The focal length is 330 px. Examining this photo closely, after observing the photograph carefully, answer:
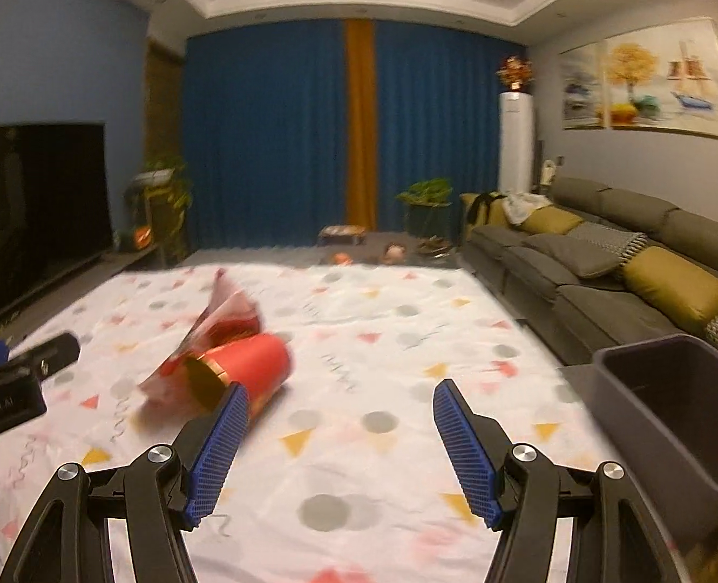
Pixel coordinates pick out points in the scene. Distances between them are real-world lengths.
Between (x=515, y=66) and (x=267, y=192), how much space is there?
9.428ft

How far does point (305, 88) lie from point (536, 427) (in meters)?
3.366

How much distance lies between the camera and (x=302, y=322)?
1.439ft

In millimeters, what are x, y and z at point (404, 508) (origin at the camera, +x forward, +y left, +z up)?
(189, -32, -145)

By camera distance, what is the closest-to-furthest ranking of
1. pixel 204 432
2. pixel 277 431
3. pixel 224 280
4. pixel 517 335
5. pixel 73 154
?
1. pixel 204 432
2. pixel 277 431
3. pixel 224 280
4. pixel 517 335
5. pixel 73 154

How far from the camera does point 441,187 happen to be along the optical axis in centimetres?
143.5

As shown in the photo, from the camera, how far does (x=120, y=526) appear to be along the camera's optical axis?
0.460 feet

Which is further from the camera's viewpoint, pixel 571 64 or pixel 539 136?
pixel 539 136

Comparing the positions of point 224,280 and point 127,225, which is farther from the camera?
point 127,225

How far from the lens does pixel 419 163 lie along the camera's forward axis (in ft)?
10.242

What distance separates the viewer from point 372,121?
2.956m

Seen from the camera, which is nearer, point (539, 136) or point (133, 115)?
point (133, 115)

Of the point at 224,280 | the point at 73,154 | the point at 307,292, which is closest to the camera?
the point at 224,280

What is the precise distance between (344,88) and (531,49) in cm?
215.8

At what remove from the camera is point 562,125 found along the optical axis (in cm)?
243.3

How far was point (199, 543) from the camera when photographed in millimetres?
147

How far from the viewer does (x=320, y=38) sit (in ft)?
8.569

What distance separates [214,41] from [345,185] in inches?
85.47

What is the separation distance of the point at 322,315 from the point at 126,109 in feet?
8.412

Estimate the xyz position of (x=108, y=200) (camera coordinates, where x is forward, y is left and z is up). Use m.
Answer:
(1.584, 1.529, 0.585)

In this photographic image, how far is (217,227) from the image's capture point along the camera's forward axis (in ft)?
10.479

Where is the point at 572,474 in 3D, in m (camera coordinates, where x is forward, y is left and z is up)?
(0.066, -0.059, -0.048)

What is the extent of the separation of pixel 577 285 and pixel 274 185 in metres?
2.750
